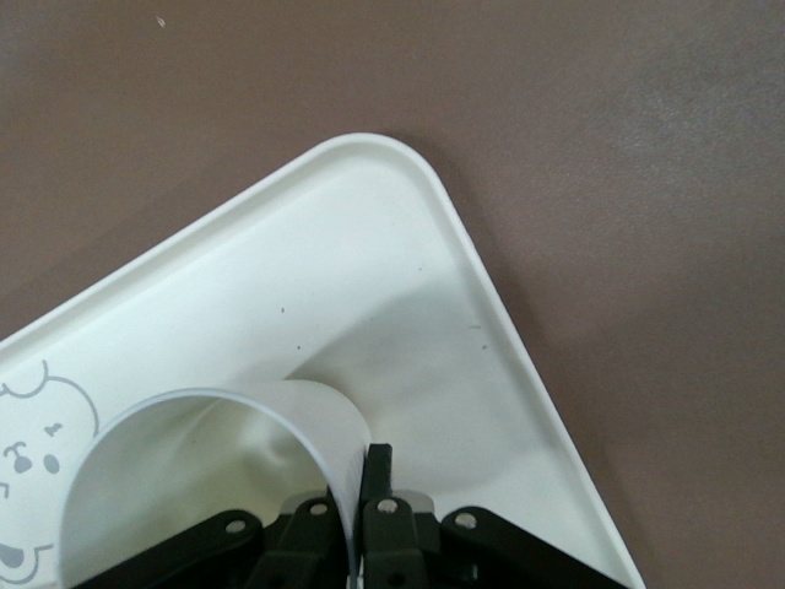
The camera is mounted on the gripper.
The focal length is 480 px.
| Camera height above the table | 18 cm |
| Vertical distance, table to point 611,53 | 0 cm |
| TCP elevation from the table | 3 cm |
